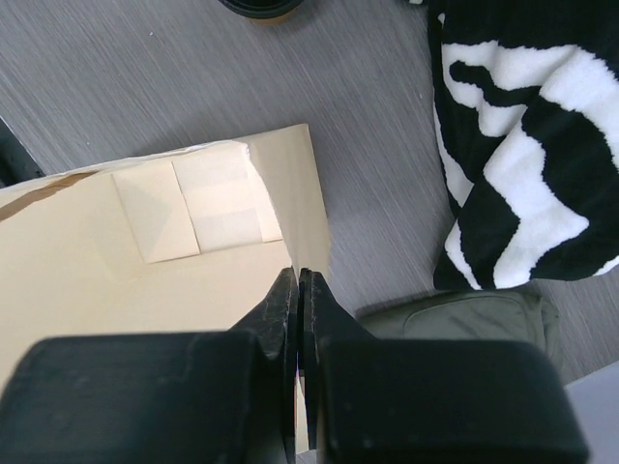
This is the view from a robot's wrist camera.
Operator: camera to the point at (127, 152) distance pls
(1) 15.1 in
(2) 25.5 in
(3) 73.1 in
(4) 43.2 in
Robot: 1
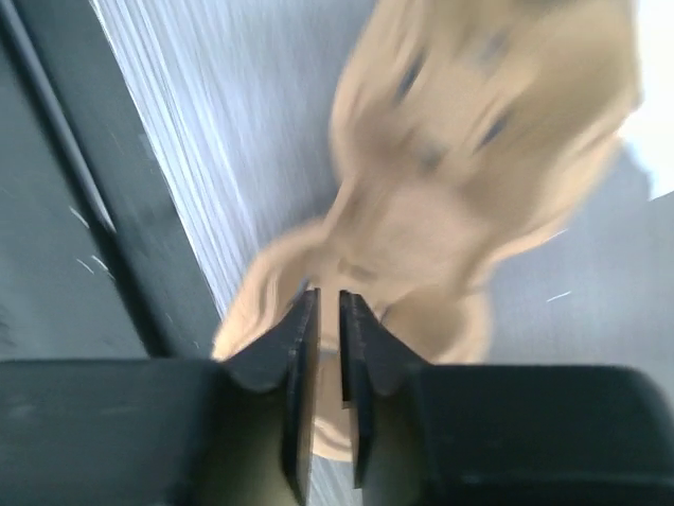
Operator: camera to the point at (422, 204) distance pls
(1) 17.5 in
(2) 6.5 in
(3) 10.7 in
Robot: 2
